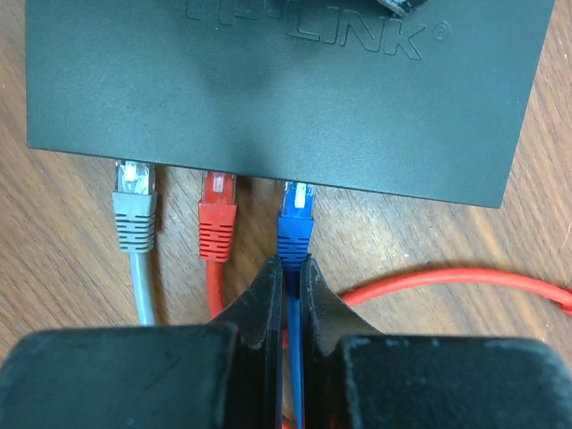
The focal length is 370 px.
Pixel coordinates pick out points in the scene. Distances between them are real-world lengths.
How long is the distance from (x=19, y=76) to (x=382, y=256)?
0.15 m

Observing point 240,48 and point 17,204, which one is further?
point 17,204

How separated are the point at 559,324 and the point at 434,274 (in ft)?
0.25

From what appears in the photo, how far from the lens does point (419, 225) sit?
6.10 inches

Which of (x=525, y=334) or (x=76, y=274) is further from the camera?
(x=525, y=334)

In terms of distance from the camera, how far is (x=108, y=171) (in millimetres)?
140

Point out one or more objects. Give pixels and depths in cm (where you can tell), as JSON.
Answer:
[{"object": "grey plug", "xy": [134, 201], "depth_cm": 12.5}, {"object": "blue plug", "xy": [295, 215], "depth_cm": 12.9}, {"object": "red plug", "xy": [218, 215], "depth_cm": 13.1}, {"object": "blue cable", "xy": [294, 382]}]

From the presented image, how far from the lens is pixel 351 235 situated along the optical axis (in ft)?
0.50

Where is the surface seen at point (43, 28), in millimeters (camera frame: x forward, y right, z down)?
(103, -67, -52)

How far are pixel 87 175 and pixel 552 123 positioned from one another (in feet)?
0.62

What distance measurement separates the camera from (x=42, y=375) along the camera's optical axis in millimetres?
32

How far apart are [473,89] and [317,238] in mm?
78

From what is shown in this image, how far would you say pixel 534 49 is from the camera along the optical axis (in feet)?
0.38

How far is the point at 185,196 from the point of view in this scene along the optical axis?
0.14 meters

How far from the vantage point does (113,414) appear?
3.0cm

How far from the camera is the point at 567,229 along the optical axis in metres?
0.16

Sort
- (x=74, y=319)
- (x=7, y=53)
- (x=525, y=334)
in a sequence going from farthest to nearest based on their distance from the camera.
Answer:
1. (x=525, y=334)
2. (x=74, y=319)
3. (x=7, y=53)

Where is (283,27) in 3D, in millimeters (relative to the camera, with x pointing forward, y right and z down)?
(107, -1, -55)
